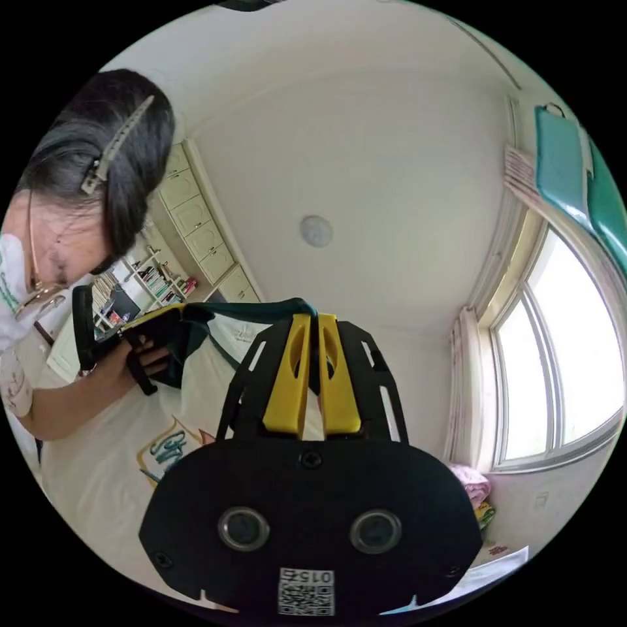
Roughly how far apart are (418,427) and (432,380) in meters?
1.009

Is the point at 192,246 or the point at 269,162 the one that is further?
the point at 192,246

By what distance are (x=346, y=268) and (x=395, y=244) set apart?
990 millimetres

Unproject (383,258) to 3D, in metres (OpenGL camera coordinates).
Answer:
(1.189, 0.992, -2.801)

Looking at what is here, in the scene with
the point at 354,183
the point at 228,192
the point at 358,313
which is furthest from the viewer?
the point at 358,313

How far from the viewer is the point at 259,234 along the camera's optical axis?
131.25 inches

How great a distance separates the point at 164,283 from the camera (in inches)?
128.23

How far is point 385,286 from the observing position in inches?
126.92

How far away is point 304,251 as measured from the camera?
3287 mm

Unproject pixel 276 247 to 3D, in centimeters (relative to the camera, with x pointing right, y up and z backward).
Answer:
(-67.2, 140.7, -343.6)

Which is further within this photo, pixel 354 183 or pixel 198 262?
pixel 198 262

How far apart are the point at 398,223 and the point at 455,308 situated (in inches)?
80.98

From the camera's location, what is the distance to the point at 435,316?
128.90 inches

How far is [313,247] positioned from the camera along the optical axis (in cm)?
315.4

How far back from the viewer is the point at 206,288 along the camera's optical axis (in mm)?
3826

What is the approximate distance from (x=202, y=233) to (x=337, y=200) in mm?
2785

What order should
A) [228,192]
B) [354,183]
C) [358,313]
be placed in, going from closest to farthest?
[354,183]
[228,192]
[358,313]

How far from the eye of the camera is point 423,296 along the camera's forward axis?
9.999 feet

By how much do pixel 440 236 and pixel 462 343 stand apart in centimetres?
203.4

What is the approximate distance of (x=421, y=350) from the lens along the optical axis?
143.97 inches

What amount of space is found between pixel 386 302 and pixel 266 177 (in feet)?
10.287

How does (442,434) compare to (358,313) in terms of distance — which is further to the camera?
(358,313)

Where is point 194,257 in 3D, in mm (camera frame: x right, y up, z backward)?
(-2371, 1262, -3219)
